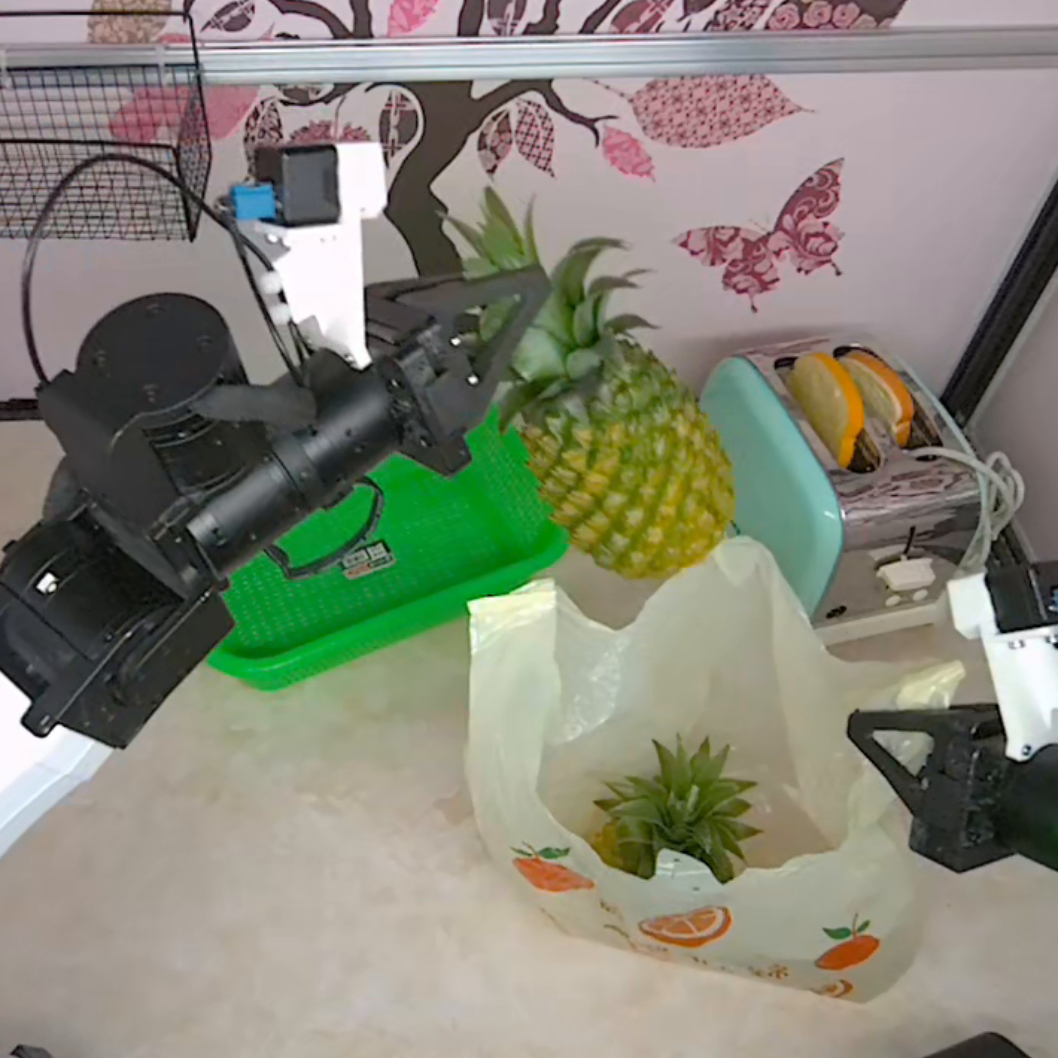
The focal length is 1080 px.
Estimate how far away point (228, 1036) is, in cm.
81.7
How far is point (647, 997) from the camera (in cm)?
83.0
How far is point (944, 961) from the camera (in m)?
0.846
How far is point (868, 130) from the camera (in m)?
1.019
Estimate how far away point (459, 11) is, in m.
0.936
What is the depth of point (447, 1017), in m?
0.823
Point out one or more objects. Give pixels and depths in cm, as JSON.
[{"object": "yellow bread slice in toaster", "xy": [826, 392], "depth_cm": 96.5}, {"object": "orange bread slice in toaster", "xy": [888, 395], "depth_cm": 96.6}]
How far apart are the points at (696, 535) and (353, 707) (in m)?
0.509
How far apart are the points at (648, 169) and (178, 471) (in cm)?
80.2
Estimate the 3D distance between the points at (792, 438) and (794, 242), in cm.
28.4
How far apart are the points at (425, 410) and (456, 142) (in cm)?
67.0
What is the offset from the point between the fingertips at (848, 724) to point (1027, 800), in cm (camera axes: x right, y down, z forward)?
3.8, 1.4, -11.0
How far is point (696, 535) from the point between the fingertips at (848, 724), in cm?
15.6
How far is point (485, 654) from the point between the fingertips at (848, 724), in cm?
21.0
